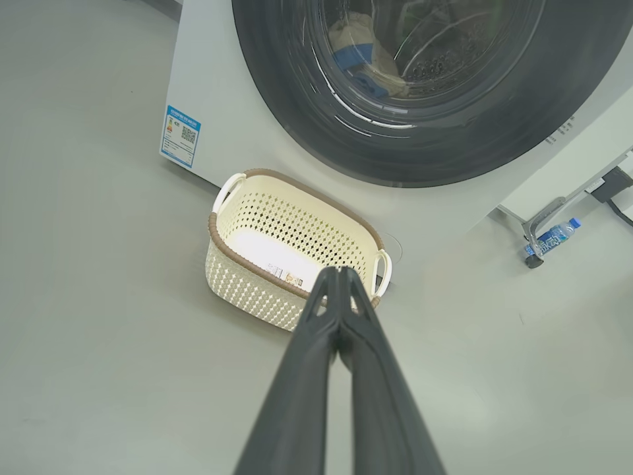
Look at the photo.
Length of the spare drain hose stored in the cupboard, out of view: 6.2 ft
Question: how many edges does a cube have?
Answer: A cube has 12 edges.

Question: From the camera's viewpoint, is the spot at column 612, row 396 closer in than the clothes at column 364, row 56? Return JSON.
Answer: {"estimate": false}

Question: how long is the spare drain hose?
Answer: The spare drain hose is 6.2 ft long.

Question: Which one is more distant from the lens: the spot at column 323, row 24 or the spot at column 137, row 138? Return JSON.
Answer: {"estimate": "spot at column 137, row 138"}

Question: Identify whichever of the spot at column 213, row 219 and the spot at column 602, row 133 lies farther from the camera. Return JSON.
Answer: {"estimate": "spot at column 602, row 133"}

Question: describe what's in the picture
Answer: A dark two-finger gripper points at a cream perforated basket on a pale floor, next to a white front-loading washer with a dark round door and a plastic bottle off to the right.

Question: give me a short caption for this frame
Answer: Gripper over a laundry basket by a washer

Question: How far is the spot at column 482, row 227 from where the picture was taken (cm)? Return JSON.
Answer: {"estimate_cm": 127.5}

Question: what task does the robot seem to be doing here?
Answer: It looks like a laundry task, with the gripper working around a front-loading washer.

